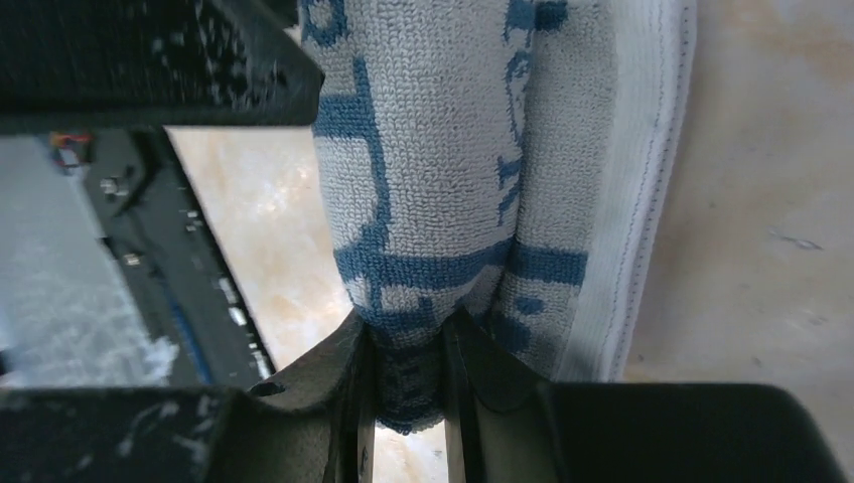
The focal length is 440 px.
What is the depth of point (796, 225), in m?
0.10
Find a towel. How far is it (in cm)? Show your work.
Location: (496, 128)
Edge pixels: (327, 216), (657, 216)
Apparent size = 657 − 327 = 330 px
Actual size ≈ 8.1 cm
Depth = focal length × actual size / apparent size = 440 × 8.1 / 330 = 10.8 cm
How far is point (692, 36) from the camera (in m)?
0.10
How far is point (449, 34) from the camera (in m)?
0.09
